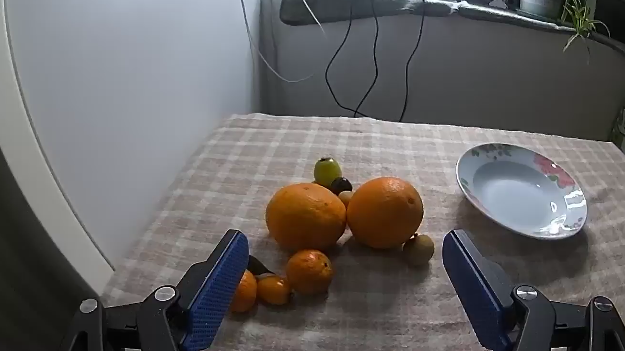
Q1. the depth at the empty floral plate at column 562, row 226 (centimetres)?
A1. 25.7 centimetres.

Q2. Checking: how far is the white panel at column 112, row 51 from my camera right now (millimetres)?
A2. 223 millimetres.

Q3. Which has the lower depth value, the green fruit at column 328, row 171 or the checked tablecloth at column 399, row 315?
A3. Closer: the checked tablecloth

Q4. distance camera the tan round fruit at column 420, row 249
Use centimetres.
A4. Depth: 24.4 centimetres.

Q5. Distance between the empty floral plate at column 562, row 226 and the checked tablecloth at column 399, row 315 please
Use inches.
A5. Approximately 8.3 inches.

